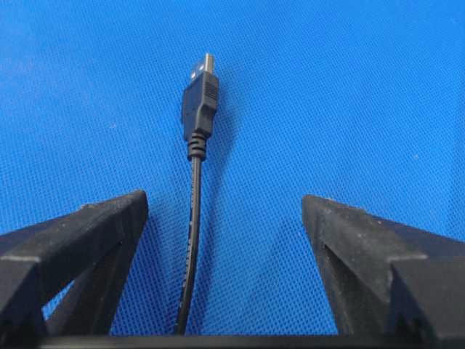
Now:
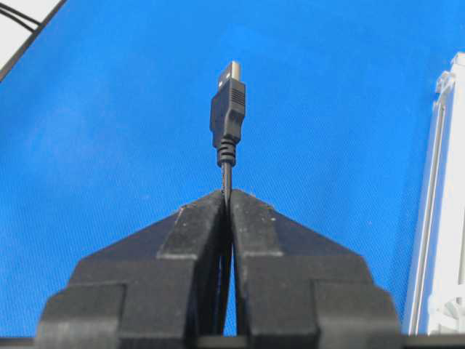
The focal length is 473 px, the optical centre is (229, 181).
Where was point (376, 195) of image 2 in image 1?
[422, 122]
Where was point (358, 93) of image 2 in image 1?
[390, 3]
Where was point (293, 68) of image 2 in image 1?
out of view
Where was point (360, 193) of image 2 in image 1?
[400, 120]
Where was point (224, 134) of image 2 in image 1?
moved
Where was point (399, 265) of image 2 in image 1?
[459, 210]
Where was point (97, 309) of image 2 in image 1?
on the gripper
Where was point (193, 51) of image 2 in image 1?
out of view
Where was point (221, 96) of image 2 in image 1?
moved
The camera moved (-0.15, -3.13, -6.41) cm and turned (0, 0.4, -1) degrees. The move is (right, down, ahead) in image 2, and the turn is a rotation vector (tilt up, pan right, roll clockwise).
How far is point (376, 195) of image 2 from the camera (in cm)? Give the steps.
In image 1: (422, 122)
Lens distortion: small
Corrected for the turn = (422, 122) rotated by (0, -0.4, 1) degrees = (419, 126)
Parallax in y = 126 - 195 = -69 px
Pixels from centre = 126 - 181 = -55 px
Depth = (focal length * move down - pixels from centre * move ahead) / parallax = (473 * (-3.13) - (-55) * (-6.41)) / (-69) = (-1480.49 - 352.55) / (-69) = -1833.04 / (-69) = 26.6 cm
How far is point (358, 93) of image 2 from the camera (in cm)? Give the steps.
In image 1: (390, 3)
Lens distortion: small
Corrected for the turn = (390, 3) rotated by (0, -0.4, 1) degrees = (389, 6)
Parallax in y = 6 - 93 = -87 px
Pixels from centre = 6 - 181 = -175 px
Depth = (focal length * move down - pixels from centre * move ahead) / parallax = (473 * (-3.13) - (-175) * (-6.41)) / (-87) = (-1480.49 - 1121.75) / (-87) = -2602.24 / (-87) = 29.9 cm
